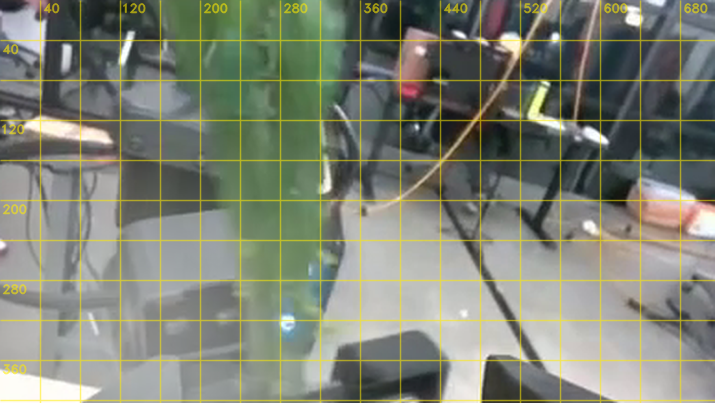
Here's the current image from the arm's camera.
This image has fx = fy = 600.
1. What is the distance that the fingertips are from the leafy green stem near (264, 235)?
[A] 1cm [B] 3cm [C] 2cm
[B] 3cm
